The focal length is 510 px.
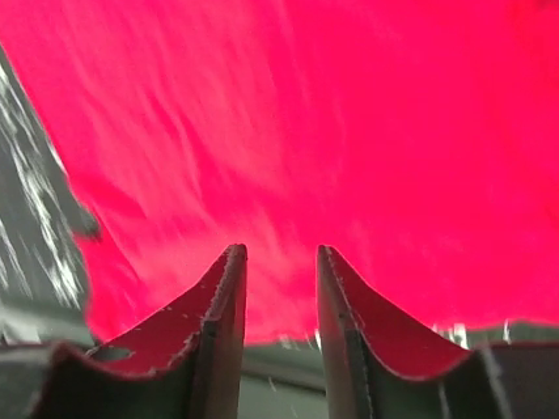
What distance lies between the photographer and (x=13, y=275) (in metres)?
0.723

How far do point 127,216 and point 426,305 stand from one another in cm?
30.1

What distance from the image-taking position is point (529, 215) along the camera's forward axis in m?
0.259

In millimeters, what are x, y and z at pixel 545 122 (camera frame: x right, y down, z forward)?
(128, -42, 243)

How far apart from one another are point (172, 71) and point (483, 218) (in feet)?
0.840

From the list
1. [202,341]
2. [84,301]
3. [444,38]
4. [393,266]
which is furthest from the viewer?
[84,301]

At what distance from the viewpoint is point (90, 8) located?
438 mm

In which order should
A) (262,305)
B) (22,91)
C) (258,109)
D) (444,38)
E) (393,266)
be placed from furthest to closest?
(22,91)
(262,305)
(258,109)
(393,266)
(444,38)

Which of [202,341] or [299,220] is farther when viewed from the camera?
[299,220]

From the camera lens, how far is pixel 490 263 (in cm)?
27.9

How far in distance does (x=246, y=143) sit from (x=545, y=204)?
0.663ft

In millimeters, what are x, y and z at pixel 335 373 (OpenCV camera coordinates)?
(11, 31, 97)

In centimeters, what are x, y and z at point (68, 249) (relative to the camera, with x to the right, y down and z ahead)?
(-24.4, 4.6, 59.8)

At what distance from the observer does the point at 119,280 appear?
1.744 feet

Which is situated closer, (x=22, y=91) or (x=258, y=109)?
(x=258, y=109)

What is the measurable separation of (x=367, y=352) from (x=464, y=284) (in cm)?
23.8

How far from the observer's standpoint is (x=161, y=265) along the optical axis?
47.9 cm

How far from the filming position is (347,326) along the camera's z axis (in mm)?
88

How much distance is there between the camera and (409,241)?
1.016 ft

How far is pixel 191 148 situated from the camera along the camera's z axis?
1.342 feet

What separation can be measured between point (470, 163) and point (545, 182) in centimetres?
3.8

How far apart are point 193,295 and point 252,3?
0.898 ft

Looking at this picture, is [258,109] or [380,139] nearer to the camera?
[380,139]
